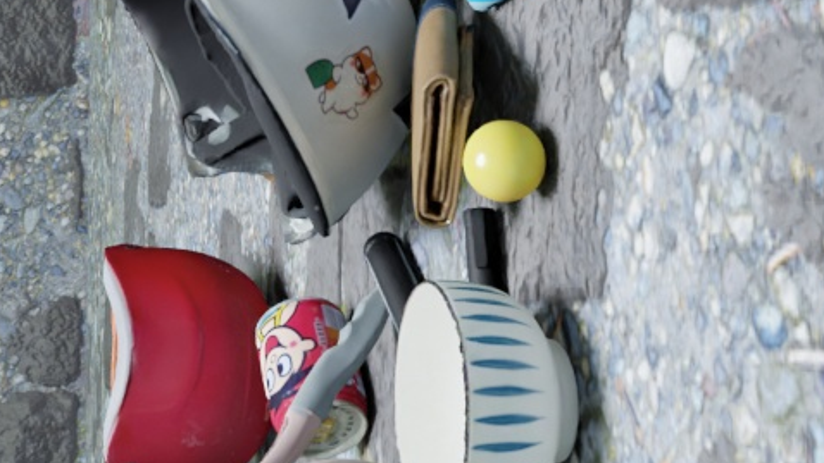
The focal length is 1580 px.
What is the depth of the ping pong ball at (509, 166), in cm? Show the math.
Edges: (461, 161), (547, 161)
Real size ≈ 4.2 cm
Size in pixels = 547 - 461 = 86 px
Distance from the camera = focal length · real size / size in pixels = 1580 · 4.2 / 86 = 77.2 cm
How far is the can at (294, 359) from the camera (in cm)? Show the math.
Edges: (299, 298), (328, 458)
Real size ≈ 11.2 cm
Size in pixels = √((328 - 299)² + (458 - 298)²) = 163 px
Distance from the camera = focal length · real size / size in pixels = 1580 · 11.2 / 163 = 108.6 cm
